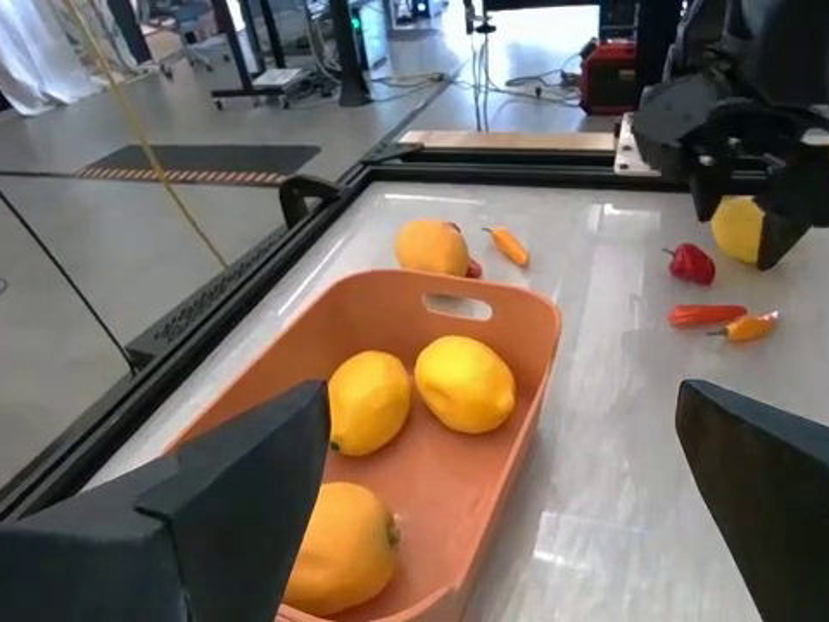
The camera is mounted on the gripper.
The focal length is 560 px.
Prompt: Which side of the orange pepper at pixel (506, 241), left or right from the camera's view, is farther from the small red pepper at pixel (689, 266) for a hand to reach in?
Response: left

Prompt: If the image were cropped to keep only x < width / 2, would the small red pepper at pixel (689, 266) be cut out?
Response: yes

